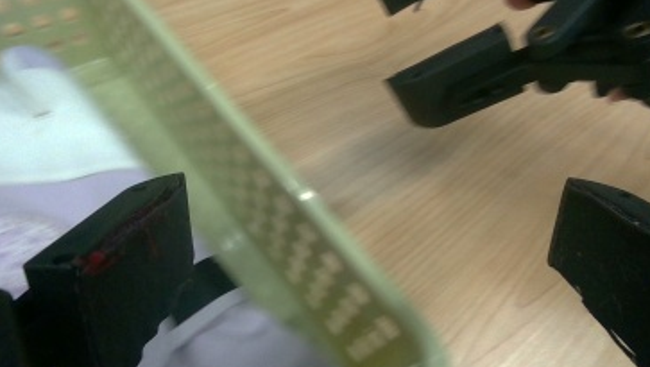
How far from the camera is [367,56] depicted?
315 millimetres

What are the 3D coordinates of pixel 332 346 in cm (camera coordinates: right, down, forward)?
(0.4, 7.9, 19.0)

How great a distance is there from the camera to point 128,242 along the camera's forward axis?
2.63 inches

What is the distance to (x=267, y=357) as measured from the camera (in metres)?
0.134

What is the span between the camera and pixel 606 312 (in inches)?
2.98

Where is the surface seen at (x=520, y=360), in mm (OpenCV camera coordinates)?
(103, 94, 202)

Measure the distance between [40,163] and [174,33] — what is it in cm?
18.3

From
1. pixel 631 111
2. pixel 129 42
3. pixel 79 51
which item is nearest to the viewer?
pixel 129 42

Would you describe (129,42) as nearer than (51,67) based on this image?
No

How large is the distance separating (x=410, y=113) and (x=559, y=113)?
0.242m

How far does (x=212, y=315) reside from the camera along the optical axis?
13.6 centimetres

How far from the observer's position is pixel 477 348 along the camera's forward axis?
0.203 meters

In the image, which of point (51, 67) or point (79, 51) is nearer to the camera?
point (51, 67)

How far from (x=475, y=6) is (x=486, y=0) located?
0.75 inches

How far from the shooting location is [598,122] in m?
0.311

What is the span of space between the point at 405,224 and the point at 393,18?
206 millimetres

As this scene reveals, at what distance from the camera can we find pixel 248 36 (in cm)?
30.8

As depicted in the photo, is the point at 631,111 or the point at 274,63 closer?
the point at 274,63

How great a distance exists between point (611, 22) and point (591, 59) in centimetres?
1.2

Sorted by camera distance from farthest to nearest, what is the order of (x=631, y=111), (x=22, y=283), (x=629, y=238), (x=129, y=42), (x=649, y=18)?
1. (x=631, y=111)
2. (x=129, y=42)
3. (x=22, y=283)
4. (x=649, y=18)
5. (x=629, y=238)

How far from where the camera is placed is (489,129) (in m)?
0.290

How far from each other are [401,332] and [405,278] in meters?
0.093

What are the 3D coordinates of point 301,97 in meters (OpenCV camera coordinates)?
(-0.017, -0.062, 0.281)
